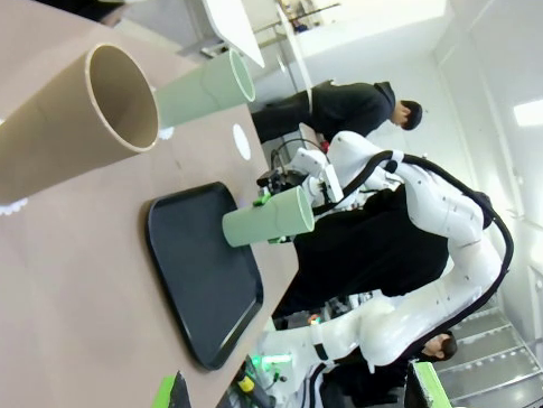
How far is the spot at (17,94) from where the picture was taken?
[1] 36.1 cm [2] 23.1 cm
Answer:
1
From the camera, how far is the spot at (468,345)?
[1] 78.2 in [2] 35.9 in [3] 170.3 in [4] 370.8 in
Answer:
3
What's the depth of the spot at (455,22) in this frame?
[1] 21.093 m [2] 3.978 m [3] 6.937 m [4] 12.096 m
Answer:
2
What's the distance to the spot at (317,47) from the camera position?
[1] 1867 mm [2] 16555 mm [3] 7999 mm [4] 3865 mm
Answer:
4
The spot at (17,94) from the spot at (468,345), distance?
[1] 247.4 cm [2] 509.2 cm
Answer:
2
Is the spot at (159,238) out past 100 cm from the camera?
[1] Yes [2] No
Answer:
2
